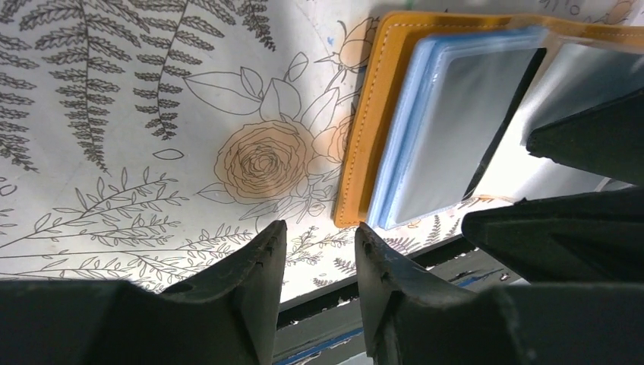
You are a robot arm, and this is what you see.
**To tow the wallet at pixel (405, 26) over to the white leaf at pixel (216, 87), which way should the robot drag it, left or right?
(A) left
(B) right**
(A)

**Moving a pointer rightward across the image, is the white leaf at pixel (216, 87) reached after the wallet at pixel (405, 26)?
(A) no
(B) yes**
(A)

